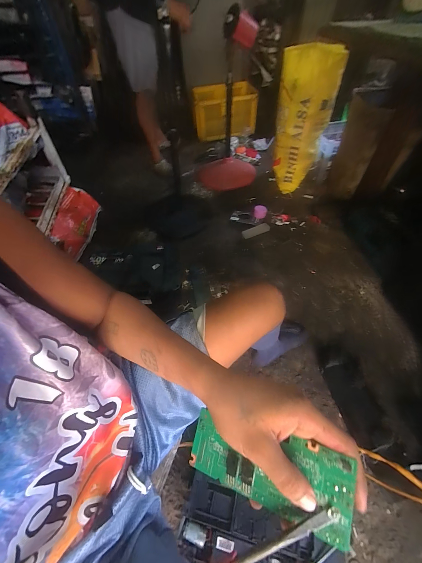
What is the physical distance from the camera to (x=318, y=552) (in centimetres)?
49.6

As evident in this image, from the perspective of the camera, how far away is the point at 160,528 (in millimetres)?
416

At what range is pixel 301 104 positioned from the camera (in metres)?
1.177

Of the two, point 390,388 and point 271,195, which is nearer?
point 390,388

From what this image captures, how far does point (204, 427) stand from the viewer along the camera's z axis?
23.7 cm

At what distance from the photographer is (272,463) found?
0.183 meters

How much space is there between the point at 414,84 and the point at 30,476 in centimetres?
156.4

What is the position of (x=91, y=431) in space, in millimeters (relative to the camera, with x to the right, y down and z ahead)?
(-147, 183, 283)

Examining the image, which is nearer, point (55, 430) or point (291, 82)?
point (55, 430)

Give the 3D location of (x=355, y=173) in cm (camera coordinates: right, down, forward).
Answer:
(76.3, -56.6, 121.8)

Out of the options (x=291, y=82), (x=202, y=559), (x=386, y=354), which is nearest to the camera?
(x=202, y=559)

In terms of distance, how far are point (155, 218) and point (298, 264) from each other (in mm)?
873

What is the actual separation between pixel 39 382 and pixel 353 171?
150.3 centimetres

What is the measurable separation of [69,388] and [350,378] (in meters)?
0.866

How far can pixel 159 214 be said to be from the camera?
143.4 centimetres

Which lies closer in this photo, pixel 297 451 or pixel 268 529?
pixel 297 451

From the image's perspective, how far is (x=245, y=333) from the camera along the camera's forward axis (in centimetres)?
43.7

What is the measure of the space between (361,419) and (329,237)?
2.781ft

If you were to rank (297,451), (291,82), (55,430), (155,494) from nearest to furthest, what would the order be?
(297,451) < (55,430) < (155,494) < (291,82)

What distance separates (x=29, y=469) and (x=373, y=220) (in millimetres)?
1452

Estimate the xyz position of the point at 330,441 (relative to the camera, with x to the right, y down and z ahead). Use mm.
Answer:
(98, 132, 190)

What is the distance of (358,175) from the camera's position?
4.011 ft

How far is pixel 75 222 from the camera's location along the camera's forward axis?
1055mm
